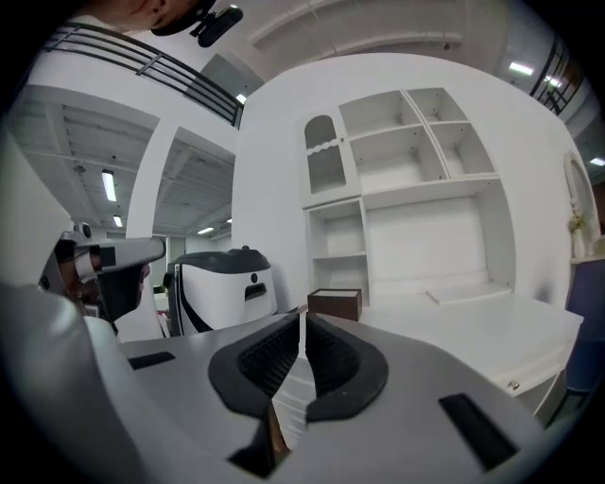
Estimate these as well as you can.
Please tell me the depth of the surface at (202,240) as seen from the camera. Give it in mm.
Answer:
Roughly 5843 millimeters.
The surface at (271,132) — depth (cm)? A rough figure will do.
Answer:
Roughly 121 centimeters.
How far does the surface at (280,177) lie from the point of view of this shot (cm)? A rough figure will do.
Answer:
Roughly 110 centimeters.
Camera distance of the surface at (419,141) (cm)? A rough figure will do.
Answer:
Roughly 53 centimeters.
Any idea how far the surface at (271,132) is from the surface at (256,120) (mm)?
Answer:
Roughly 504 millimeters.
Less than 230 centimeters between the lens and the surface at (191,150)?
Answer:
Yes.
